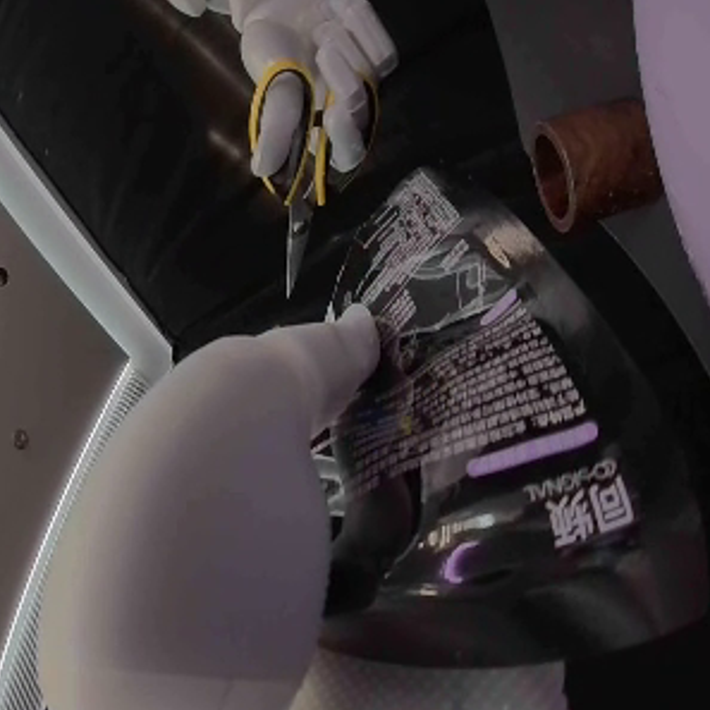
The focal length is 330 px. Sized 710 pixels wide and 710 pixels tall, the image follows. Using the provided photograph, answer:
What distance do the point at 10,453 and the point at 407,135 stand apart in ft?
5.520

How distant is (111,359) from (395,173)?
132.3 cm

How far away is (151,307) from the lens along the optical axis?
4.563 ft

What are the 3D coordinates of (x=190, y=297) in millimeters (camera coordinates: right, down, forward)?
(-752, -229, 1368)

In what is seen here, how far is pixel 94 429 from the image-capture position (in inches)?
40.57

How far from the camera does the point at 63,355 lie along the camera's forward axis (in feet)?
3.170

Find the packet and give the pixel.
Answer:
(481, 400)

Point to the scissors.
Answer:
[297,228]

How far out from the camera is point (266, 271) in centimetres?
131.0

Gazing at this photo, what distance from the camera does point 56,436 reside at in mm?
876

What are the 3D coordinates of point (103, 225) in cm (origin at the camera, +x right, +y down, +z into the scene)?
(-108.7, -50.4, 113.0)

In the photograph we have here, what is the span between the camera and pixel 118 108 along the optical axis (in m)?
0.878

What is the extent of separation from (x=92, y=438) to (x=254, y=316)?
0.807 metres

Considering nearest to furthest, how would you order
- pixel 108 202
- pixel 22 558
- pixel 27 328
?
pixel 22 558, pixel 27 328, pixel 108 202

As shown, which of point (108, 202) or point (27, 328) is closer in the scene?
point (27, 328)

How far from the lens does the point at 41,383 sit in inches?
33.93

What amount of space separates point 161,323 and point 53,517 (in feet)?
2.996

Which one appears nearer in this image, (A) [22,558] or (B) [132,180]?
(A) [22,558]

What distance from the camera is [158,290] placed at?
134.4cm
